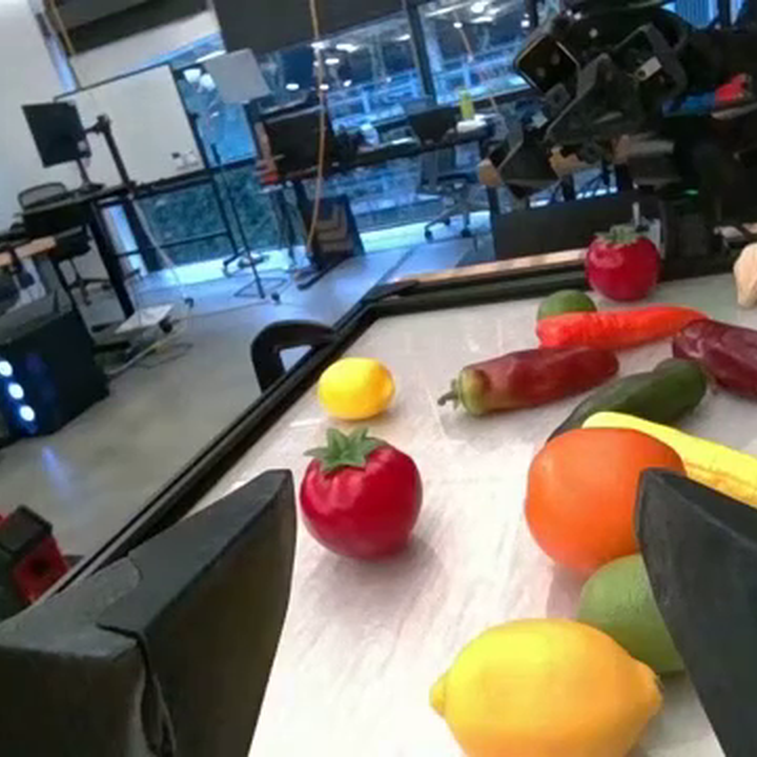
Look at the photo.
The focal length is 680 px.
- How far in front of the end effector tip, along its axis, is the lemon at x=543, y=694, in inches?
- about 3.1in
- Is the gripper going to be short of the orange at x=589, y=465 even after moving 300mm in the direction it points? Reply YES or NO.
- NO
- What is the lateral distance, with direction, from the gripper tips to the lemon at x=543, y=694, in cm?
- right 3.6cm
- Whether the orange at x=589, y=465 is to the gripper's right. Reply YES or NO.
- YES
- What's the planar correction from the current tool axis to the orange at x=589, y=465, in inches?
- right 2.8in and down 3.1in
